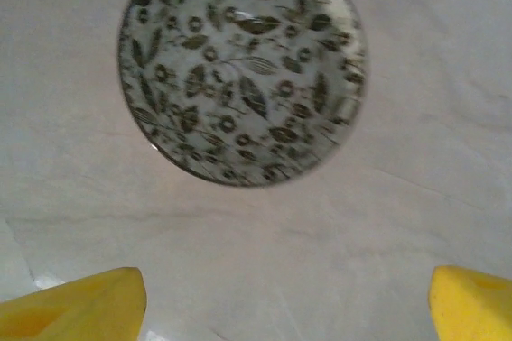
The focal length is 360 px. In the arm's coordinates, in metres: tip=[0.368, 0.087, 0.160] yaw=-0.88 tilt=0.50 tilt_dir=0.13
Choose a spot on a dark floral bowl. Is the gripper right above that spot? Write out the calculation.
Dark floral bowl: at (241, 60)
Going straight down, the gripper lands at: (224, 201)
Gap right in the picture ~ 0.008 m
Gap up in the picture ~ 0.082 m
Picture right, in the arm's axes = (cos(yaw), sin(yaw)) = (cos(-0.88), sin(-0.88)) = (0.637, -0.771)
Picture up, in the arm's axes = (-sin(yaw), cos(yaw)) = (0.771, 0.637)
Move = gap right * picture right + gap up * picture up = 0.008 * (0.637, -0.771) + 0.082 * (0.771, 0.637) = (0.068, 0.046) m
Goal = tip + move = (0.368, 0.087) + (0.068, 0.046) = (0.436, 0.133) m
Distance to move = sqrt(0.068**2 + 0.046**2) = 0.082 m
Lined up (within 0.02 m)? 0.082 >= 0.02, so no
